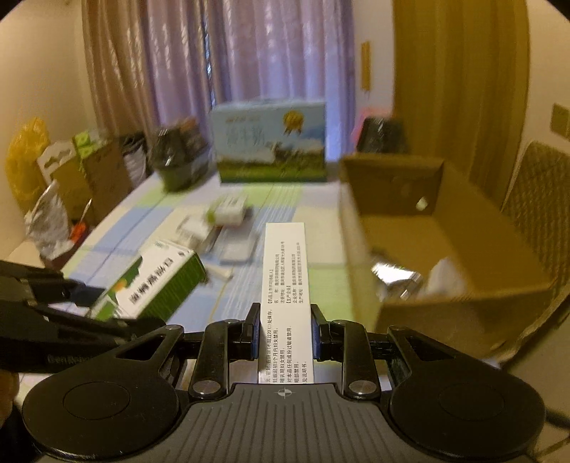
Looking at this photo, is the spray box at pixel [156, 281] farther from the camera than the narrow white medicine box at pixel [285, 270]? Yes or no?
yes
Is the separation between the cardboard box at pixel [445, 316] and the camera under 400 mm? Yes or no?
yes
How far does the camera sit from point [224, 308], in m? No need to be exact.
0.36
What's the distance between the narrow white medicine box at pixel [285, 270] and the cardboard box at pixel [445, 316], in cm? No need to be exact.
16
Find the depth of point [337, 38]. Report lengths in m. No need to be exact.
1.08
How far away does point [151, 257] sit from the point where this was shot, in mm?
211
